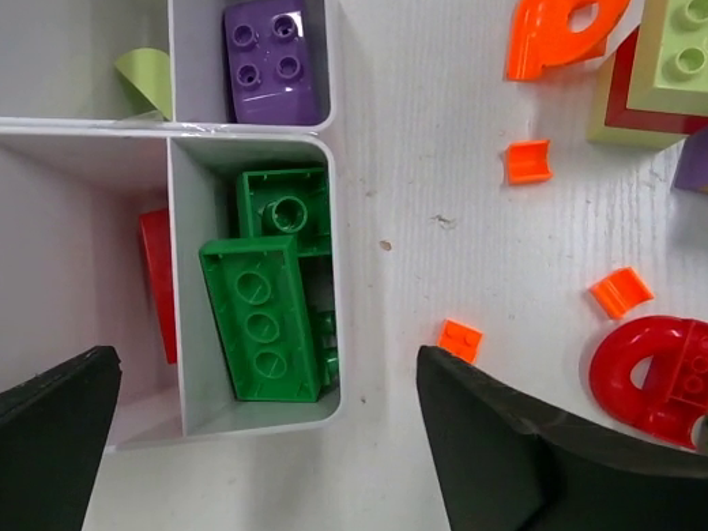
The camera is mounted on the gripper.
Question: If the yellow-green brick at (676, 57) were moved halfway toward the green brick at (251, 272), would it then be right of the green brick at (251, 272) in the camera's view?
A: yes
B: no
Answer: A

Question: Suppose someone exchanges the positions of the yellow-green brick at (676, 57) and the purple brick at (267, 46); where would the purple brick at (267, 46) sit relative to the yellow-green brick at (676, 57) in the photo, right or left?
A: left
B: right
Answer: B

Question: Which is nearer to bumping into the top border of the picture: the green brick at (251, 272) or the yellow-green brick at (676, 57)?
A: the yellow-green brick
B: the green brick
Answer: A

